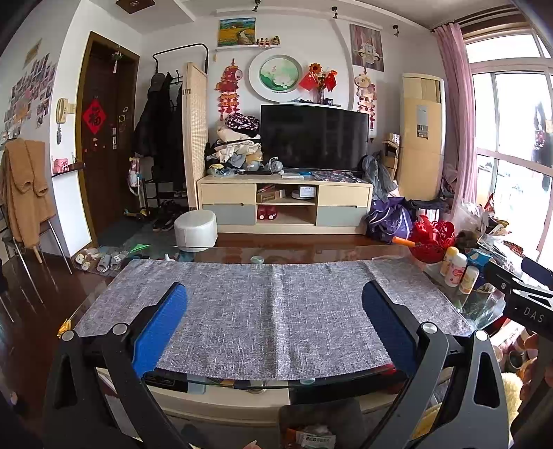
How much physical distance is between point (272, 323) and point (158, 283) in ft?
1.167

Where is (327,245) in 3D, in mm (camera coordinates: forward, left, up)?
(1714, -411, -174)

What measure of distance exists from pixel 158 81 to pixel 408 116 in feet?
8.560

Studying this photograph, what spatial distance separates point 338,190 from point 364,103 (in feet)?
3.760

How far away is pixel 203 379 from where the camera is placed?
11.73 inches

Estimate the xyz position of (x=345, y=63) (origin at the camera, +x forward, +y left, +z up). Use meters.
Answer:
(1.768, -0.757, 1.757)

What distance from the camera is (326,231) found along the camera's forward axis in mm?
1856

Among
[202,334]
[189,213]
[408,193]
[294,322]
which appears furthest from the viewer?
[408,193]

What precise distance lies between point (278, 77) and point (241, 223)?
154.6 centimetres

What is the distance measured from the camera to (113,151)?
1875 mm

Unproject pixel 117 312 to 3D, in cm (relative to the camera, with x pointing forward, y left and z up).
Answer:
(41.0, 41.4, -23.0)

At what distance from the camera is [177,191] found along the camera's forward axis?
2.007 meters

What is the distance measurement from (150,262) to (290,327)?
0.525 meters

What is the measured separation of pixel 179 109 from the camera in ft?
5.817

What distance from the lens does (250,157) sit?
1907 mm

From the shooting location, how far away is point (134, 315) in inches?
16.31

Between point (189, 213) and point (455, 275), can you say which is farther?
point (189, 213)

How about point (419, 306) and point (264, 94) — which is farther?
point (264, 94)

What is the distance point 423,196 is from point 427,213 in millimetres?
233

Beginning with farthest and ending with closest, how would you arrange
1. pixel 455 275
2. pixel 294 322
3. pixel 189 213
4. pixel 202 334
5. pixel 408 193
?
1. pixel 408 193
2. pixel 189 213
3. pixel 455 275
4. pixel 294 322
5. pixel 202 334

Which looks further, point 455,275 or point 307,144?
point 307,144

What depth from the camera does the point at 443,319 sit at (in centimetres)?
39.6

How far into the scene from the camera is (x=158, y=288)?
0.531m
